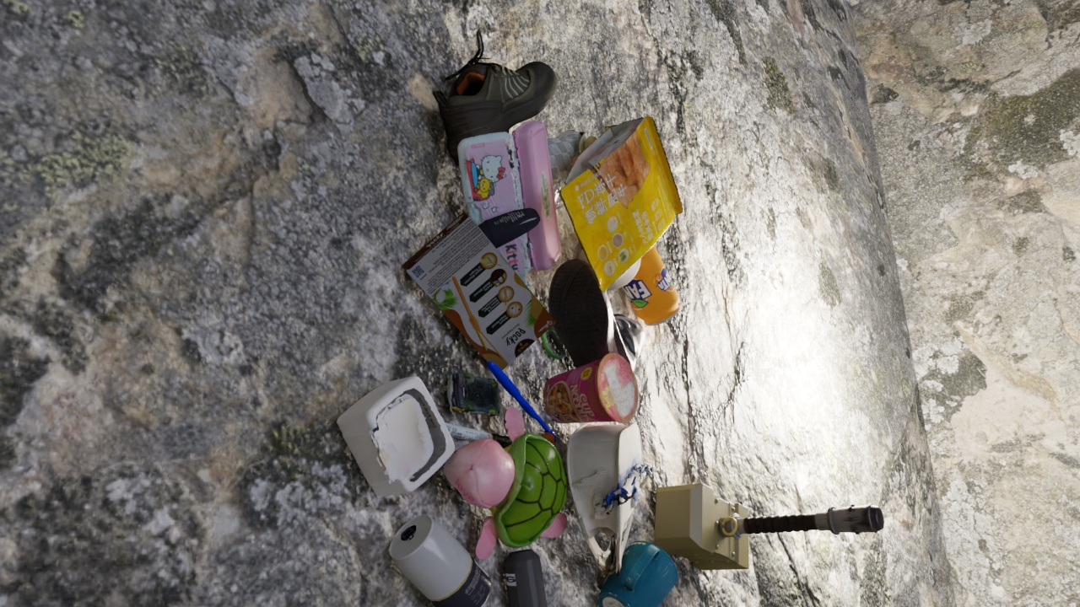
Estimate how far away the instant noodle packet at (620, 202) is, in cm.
109.1
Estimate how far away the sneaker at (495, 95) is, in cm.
108.0
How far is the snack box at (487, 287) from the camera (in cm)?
97.8
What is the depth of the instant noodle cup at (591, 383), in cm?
108.7
